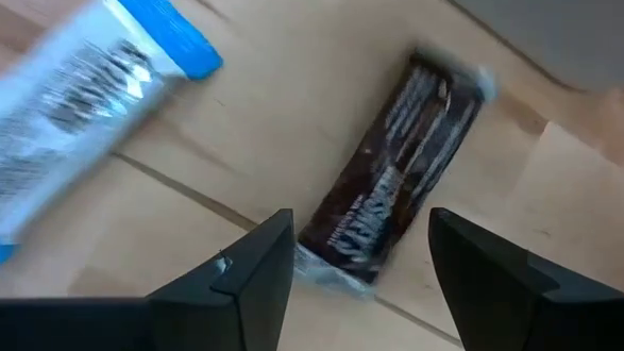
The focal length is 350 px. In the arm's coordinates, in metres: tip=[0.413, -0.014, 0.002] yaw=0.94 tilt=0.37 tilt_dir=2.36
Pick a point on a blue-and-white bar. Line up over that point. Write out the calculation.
Blue-and-white bar: at (89, 80)
Spot straight below the gripper: (371, 227)
Error right in the picture ≈ -0.082 m
Error up in the picture ≈ 0.043 m
Picture right, in the arm's axes = (cos(yaw), sin(yaw)) = (cos(0.94), sin(0.94)) = (0.590, 0.808)
Picture up, in the arm's axes = (-sin(yaw), cos(yaw)) = (-0.808, 0.590)
Move = error right × picture right + error up × picture up = -0.082 × (0.590, 0.808) + 0.043 × (-0.808, 0.590) = (-0.083, -0.041) m
Goal = tip + move = (0.413, -0.014) + (-0.083, -0.041) = (0.330, -0.055) m
Distance to move = √((-0.083)² + (-0.041)²) = 0.093 m
Lined up to begin with (within 0.02 m)? 0.093 ≥ 0.02, so no
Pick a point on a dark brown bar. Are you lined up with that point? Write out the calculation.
Dark brown bar: at (405, 170)
Spot straight below the gripper: (371, 227)
Error right in the picture ≈ 0.010 m
Error up in the picture ≈ 0.018 m
Picture right, in the arm's axes = (cos(yaw), sin(yaw)) = (cos(0.94), sin(0.94)) = (0.590, 0.808)
Picture up, in the arm's axes = (-sin(yaw), cos(yaw)) = (-0.808, 0.590)
Move = error right × picture right + error up × picture up = 0.010 × (0.590, 0.808) + 0.018 × (-0.808, 0.590) = (-0.009, 0.019) m
Goal = tip + move = (0.413, -0.014) + (-0.009, 0.019) = (0.404, 0.005) m
Distance to move = √((-0.009)² + 0.019²) = 0.021 m
Lined up (within 0.02 m)? 0.021 ≥ 0.02, so no
